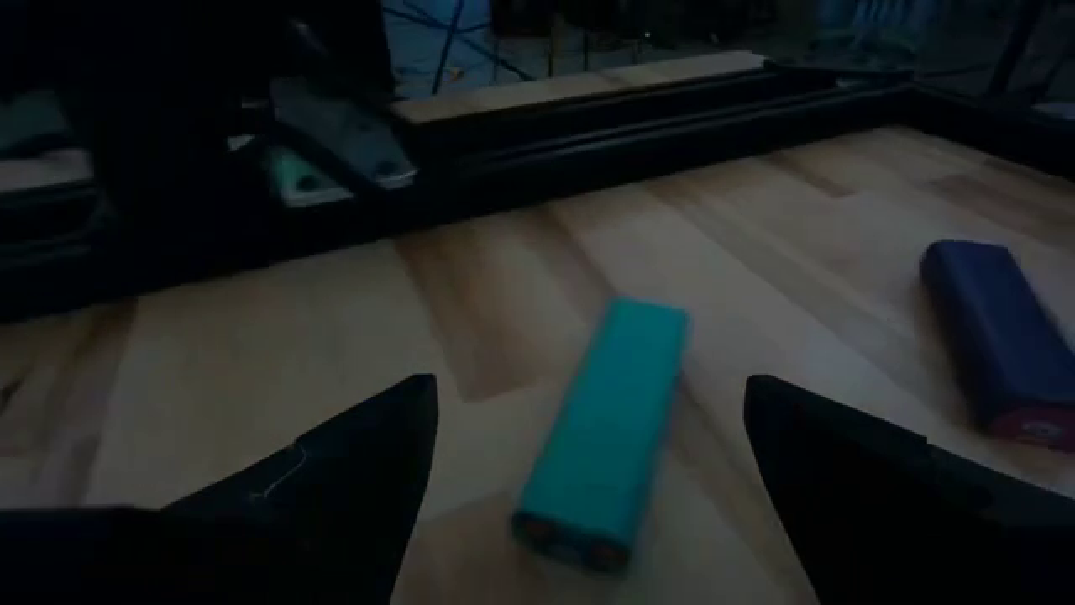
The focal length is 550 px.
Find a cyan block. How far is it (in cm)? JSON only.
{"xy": [605, 429], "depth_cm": 12.5}
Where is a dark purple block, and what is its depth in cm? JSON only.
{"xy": [993, 338], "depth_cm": 14.6}
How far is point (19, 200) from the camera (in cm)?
22.2
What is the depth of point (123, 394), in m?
0.160
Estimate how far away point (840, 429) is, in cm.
8.1
